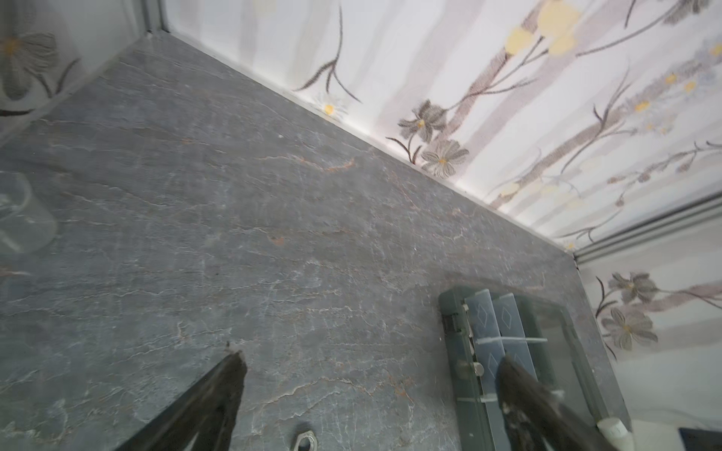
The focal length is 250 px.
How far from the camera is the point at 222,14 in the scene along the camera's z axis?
411 mm

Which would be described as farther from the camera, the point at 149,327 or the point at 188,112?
the point at 188,112

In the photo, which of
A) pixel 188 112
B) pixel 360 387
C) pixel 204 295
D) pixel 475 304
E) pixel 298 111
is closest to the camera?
pixel 204 295

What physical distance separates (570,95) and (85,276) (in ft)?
2.429

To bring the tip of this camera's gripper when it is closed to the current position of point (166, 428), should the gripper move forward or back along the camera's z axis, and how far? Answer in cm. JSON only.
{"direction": "back", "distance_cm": 3.1}

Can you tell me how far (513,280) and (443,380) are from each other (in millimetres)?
302

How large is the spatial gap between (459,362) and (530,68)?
47.7 cm

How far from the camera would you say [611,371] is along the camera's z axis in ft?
1.957

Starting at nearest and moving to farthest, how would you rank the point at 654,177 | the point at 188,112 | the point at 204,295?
the point at 204,295 < the point at 188,112 < the point at 654,177

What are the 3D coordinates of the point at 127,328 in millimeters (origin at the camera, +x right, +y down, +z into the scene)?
(-226, 93, 238)

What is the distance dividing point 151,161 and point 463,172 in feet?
1.938

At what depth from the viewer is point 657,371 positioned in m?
0.597

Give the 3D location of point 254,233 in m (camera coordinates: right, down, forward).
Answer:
(-0.148, 0.013, 0.332)

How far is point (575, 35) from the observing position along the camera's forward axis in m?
0.404

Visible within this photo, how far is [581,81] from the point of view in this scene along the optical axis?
1.483 feet

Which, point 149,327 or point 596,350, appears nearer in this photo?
point 149,327

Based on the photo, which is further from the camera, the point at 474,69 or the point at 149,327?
the point at 474,69

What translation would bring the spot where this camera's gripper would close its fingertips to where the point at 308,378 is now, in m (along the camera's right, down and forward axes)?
(-0.068, 0.117, 0.195)

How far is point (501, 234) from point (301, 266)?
1.656ft

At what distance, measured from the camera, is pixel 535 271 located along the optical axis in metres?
0.622

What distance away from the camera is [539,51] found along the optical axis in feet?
1.388

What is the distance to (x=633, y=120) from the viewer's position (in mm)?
497

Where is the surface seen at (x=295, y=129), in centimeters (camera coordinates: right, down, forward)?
(-12.7, -15.4, 44.5)

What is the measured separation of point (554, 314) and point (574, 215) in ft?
0.953

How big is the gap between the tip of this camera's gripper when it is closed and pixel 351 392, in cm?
25.5

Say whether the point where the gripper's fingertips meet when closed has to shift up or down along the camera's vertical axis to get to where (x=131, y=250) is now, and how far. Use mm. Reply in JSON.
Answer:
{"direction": "up", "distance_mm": 23}

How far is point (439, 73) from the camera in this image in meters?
0.460
